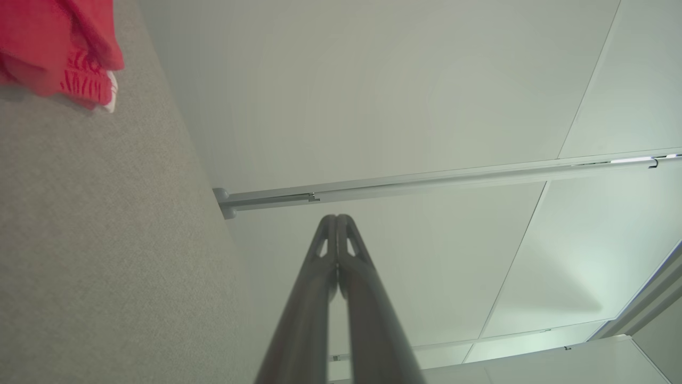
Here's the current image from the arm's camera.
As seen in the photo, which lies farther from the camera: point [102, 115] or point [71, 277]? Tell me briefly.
point [102, 115]
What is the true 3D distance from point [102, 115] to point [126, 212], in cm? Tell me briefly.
Approximately 6.4 cm.
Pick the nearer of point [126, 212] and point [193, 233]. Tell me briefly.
Point [126, 212], it seems.
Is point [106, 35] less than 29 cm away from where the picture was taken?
Yes.
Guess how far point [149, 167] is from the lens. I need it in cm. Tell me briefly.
Point [149, 167] sits about 20.5 cm away.
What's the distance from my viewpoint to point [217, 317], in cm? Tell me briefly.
The camera is 29.1 cm from point [217, 317].
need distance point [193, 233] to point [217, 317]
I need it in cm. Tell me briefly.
I'd say 10.5 cm.
